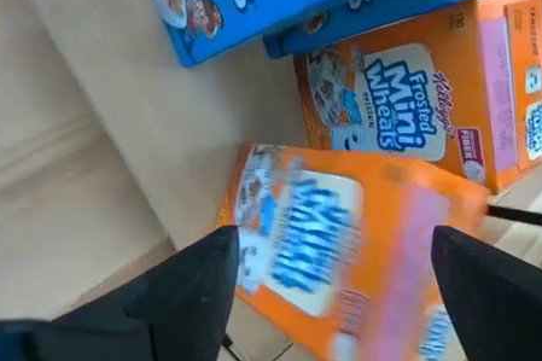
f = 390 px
- axial distance tip to the box at (338, 257): 2.8 cm
- tool-frame up/down offset to the box at (338, 257): 2.1 cm down
